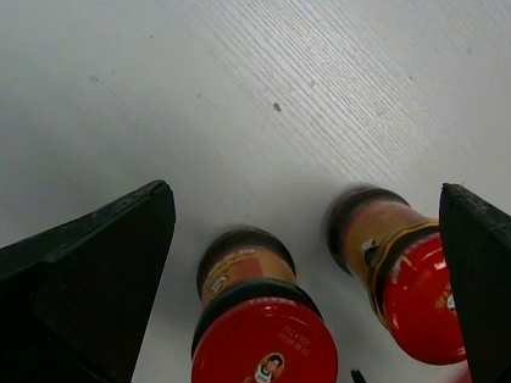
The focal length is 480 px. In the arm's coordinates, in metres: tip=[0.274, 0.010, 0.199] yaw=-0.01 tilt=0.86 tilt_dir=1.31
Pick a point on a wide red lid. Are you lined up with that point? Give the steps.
Wide red lid: pixel (266, 357)
Where the gripper would land, going straight down: (240, 148)
Offset right in the image ≈ -0.004 m
Offset up in the image ≈ -0.083 m
Image right, in the arm's axes = (cos(yaw), sin(yaw)) = (cos(-0.01), sin(-0.01)) = (1.000, -0.010)
Image up, in the arm's axes = (-sin(yaw), cos(yaw)) = (0.010, 1.000)
Move = offset right · image right + offset up · image up = -0.004 · (1.000, -0.010) + (-0.083) · (0.010, 1.000) = (-0.005, -0.083) m
New position = tip + move = (0.274, 0.010) + (-0.005, -0.083) = (0.269, -0.073) m
Distance to move = √((-0.005)² + (-0.083)²) = 0.083 m
Lined up (within 0.02 m)? 0.083 ≥ 0.02, so no
